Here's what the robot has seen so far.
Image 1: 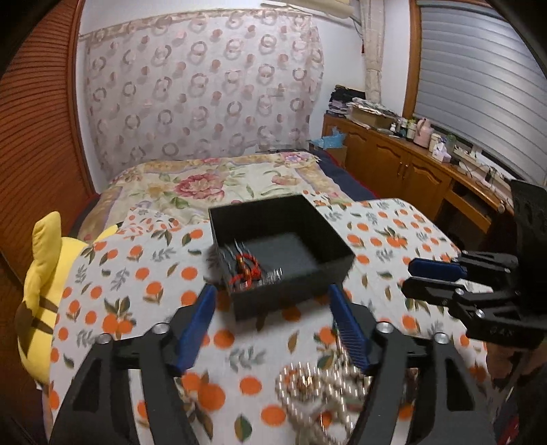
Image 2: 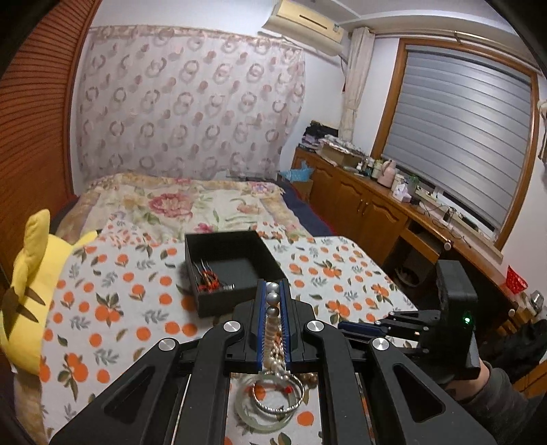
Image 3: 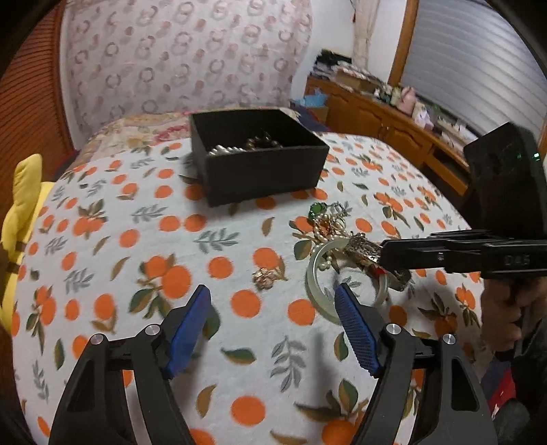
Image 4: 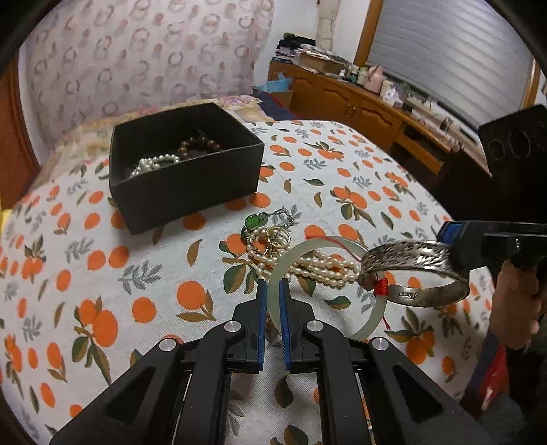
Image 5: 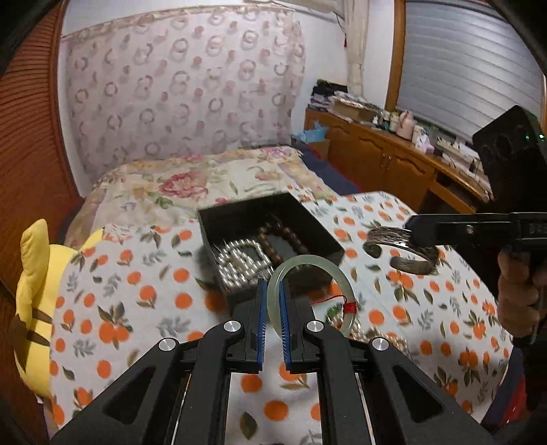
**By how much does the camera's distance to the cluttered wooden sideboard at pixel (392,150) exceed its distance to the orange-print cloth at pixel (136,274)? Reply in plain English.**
Along the optical axis, the cluttered wooden sideboard at pixel (392,150) is offset behind the orange-print cloth at pixel (136,274) by 40.3 inches.

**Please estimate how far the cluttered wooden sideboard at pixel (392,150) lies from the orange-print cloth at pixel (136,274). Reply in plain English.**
Measured in 3D, the distance from the cluttered wooden sideboard at pixel (392,150) to the orange-print cloth at pixel (136,274) is 62.7 inches.

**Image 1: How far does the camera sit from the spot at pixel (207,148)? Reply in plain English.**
From the lens, the spot at pixel (207,148) is about 72.8 inches away.

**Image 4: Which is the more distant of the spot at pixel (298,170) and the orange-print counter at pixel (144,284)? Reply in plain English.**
Out of the spot at pixel (298,170) and the orange-print counter at pixel (144,284), the one further from the camera is the spot at pixel (298,170).

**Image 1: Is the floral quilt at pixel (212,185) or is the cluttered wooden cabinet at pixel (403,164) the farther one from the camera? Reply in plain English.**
Comparing the cluttered wooden cabinet at pixel (403,164) and the floral quilt at pixel (212,185), the more distant object is the cluttered wooden cabinet.

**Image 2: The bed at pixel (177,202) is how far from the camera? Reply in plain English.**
Measured from the camera, the bed at pixel (177,202) is 42.7 inches away.

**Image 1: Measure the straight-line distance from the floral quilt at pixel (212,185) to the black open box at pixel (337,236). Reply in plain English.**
Going straight from the floral quilt at pixel (212,185) to the black open box at pixel (337,236) covers 35.8 inches.

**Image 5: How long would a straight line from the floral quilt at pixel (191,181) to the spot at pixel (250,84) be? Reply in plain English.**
The straight-line distance between the floral quilt at pixel (191,181) and the spot at pixel (250,84) is 51.1 inches.

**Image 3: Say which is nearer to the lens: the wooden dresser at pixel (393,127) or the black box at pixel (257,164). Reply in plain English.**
Of the two, the wooden dresser at pixel (393,127) and the black box at pixel (257,164), the one nearest the camera is the black box.

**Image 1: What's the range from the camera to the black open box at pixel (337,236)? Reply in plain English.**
Looking through the camera, the black open box at pixel (337,236) is about 8.9 inches away.

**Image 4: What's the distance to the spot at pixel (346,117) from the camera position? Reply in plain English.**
In camera coordinates, the spot at pixel (346,117) has a depth of 51.4 inches.

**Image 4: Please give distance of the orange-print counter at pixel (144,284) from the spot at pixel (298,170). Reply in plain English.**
The distance from the orange-print counter at pixel (144,284) to the spot at pixel (298,170) is 8.2 inches.

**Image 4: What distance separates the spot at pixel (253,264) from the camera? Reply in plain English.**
The distance from the camera to the spot at pixel (253,264) comes out to 6.3 inches.

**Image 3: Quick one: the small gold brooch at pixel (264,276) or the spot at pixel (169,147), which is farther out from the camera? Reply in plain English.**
For the spot at pixel (169,147) versus the small gold brooch at pixel (264,276), the deeper object is the spot at pixel (169,147).

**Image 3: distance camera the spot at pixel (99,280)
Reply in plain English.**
The z-distance from the camera to the spot at pixel (99,280) is 5.0 inches.

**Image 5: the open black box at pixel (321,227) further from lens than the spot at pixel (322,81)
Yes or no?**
no

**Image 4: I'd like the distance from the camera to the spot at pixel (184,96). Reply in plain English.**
The spot at pixel (184,96) has a depth from the camera of 60.6 inches.

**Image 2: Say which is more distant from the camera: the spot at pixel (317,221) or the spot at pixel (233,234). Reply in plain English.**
Of the spot at pixel (317,221) and the spot at pixel (233,234), the one farther from the camera is the spot at pixel (317,221).

